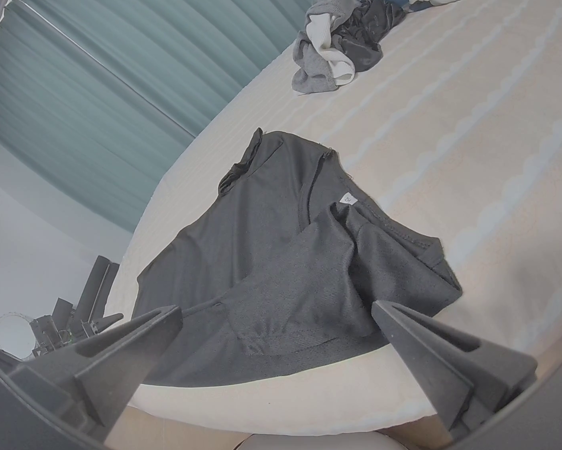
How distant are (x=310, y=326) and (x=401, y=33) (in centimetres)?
51.9

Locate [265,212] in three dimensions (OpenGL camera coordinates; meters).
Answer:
(-0.021, 0.017, -0.282)

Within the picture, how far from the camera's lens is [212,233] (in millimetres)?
356

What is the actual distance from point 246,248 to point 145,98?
5.715 feet

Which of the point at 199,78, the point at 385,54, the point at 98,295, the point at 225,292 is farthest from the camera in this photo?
the point at 98,295

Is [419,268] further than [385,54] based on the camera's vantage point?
No

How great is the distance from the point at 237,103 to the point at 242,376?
1125 millimetres

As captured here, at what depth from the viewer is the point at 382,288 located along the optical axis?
0.461 ft

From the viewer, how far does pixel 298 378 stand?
14.9cm

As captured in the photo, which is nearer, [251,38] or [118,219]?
[251,38]

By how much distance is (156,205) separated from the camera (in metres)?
1.021

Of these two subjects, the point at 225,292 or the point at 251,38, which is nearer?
the point at 225,292

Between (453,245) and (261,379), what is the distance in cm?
19.2

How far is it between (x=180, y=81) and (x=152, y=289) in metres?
1.523

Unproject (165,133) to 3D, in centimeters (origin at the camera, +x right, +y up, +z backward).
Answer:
(-98.1, 76.2, -149.5)

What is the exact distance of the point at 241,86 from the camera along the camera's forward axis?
1.332 metres

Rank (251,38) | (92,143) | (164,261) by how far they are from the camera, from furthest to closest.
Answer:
(92,143) → (251,38) → (164,261)

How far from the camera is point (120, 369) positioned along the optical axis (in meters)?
0.051

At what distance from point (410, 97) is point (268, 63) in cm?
146.5

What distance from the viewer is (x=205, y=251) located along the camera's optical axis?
0.344 metres

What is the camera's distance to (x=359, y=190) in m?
0.198

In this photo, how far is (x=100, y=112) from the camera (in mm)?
1218

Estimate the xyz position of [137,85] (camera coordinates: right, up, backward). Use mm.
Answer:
(-1108, 1054, -1162)
